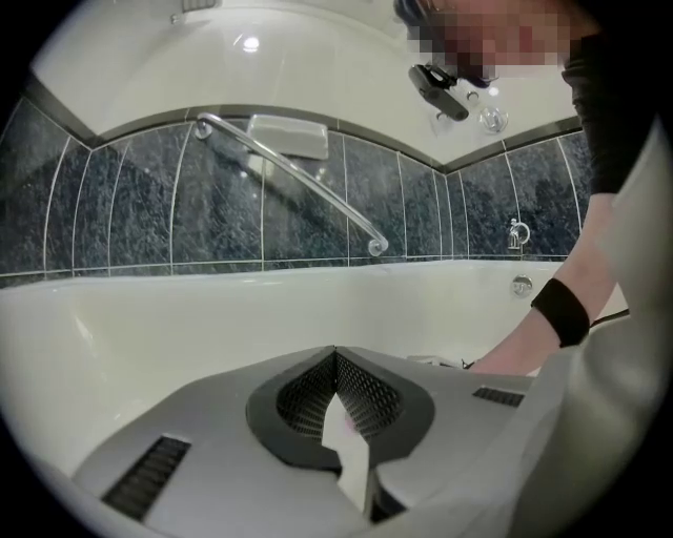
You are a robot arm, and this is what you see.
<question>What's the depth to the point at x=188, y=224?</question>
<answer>The distance between the lens and the point at x=188, y=224 is 0.294 metres.</answer>
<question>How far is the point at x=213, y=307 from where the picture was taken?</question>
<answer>The point at x=213, y=307 has a depth from the camera of 0.294 metres.</answer>
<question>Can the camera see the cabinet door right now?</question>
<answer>no</answer>
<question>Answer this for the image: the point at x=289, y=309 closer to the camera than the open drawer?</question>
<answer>I can't see the open drawer here.</answer>
